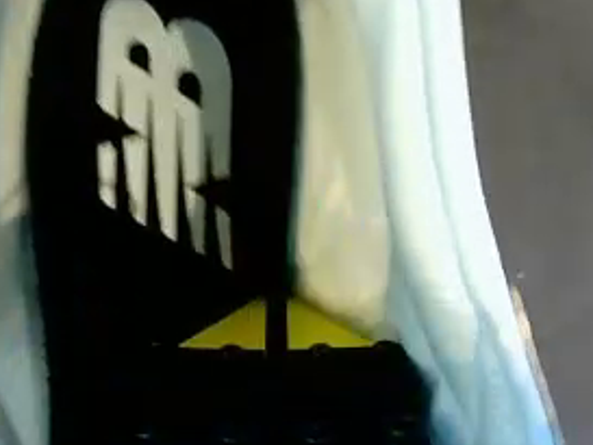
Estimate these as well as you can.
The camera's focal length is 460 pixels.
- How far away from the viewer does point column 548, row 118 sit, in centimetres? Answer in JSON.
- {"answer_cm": 16.9}
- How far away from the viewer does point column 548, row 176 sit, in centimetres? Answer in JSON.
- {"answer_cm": 17.4}
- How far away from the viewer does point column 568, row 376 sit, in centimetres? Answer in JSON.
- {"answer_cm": 20.6}
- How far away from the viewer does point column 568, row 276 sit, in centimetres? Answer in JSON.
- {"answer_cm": 18.9}
